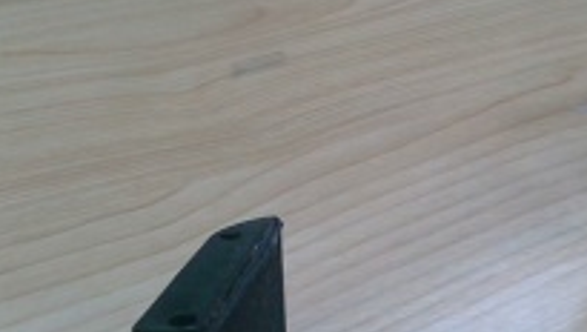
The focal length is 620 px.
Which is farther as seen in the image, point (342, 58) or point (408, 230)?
point (342, 58)

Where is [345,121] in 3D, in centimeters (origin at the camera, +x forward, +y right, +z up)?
(21.5, 1.8, 1.5)

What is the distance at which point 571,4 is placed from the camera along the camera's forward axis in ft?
0.952

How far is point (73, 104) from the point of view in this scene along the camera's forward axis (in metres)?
0.222

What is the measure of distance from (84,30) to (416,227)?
0.517 ft

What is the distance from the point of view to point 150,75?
0.236 meters

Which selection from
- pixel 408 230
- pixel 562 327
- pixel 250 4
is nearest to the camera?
pixel 562 327

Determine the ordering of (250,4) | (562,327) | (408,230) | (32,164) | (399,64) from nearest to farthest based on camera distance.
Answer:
1. (562,327)
2. (408,230)
3. (32,164)
4. (399,64)
5. (250,4)

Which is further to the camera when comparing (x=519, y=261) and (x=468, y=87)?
(x=468, y=87)

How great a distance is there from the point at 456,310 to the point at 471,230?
0.030m

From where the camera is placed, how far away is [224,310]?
2.89 inches

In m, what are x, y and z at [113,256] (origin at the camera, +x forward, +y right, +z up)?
(0.170, -0.046, -0.024)

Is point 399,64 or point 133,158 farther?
point 399,64

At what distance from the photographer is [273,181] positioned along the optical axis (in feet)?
0.630

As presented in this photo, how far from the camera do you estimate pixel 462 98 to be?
0.227 meters

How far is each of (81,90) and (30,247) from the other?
73mm

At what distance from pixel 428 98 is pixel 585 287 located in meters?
0.095

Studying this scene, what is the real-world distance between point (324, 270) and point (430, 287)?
2.8cm

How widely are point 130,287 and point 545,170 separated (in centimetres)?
13.1

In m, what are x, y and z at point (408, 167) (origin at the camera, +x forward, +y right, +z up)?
(0.197, 0.037, 0.000)

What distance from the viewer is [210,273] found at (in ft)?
0.269

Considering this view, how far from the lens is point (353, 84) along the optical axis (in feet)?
0.764

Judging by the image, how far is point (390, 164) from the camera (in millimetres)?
198
